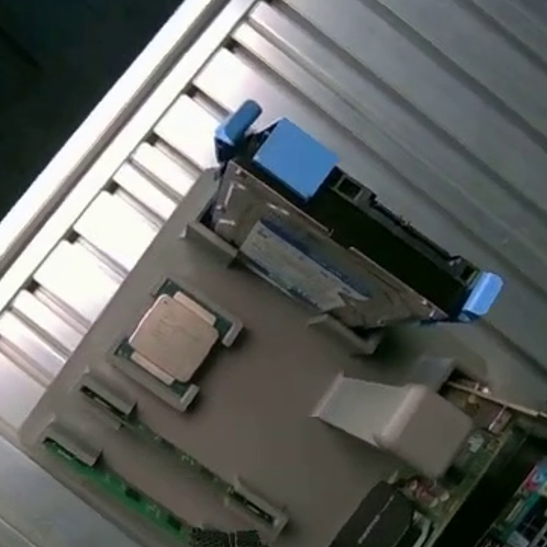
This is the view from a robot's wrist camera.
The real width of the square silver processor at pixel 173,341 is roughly 4.4cm.
